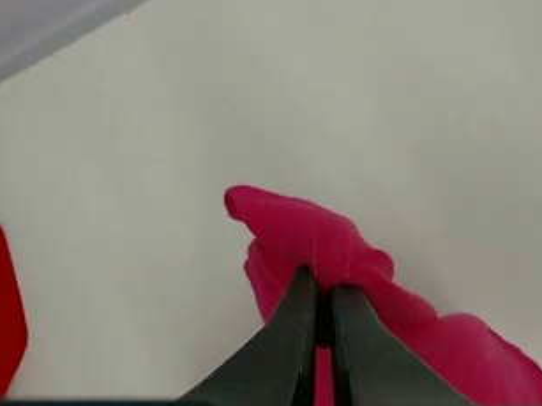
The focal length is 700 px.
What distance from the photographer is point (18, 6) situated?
1.888 ft

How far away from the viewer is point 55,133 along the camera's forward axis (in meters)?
0.576

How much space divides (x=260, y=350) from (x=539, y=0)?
1.588 ft

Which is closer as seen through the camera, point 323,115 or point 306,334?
point 306,334

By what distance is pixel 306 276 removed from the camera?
138mm

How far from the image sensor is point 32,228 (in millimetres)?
557

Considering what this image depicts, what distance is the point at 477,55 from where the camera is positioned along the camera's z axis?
1.652ft

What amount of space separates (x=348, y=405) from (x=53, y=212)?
1.670ft

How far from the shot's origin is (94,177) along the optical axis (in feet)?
1.824

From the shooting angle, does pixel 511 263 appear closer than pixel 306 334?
No

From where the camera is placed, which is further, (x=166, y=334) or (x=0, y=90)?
(x=0, y=90)

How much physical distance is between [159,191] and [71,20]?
0.599 ft

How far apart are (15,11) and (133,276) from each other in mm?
240

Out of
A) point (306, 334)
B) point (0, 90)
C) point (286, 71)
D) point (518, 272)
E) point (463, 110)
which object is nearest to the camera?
point (306, 334)

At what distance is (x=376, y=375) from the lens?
8.8 cm

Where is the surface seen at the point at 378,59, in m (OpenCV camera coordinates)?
(0.082, -0.110, 0.522)

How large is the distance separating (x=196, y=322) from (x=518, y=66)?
0.980ft

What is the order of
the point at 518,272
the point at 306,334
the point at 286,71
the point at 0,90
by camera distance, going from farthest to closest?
the point at 0,90 > the point at 286,71 > the point at 518,272 > the point at 306,334

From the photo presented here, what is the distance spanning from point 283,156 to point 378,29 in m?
0.124

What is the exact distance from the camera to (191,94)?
554mm

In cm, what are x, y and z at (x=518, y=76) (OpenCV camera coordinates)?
(18.1, -9.2, 49.2)

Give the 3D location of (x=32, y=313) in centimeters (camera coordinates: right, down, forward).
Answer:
(-17.8, 8.3, 53.8)

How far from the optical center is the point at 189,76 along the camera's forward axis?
55.9cm
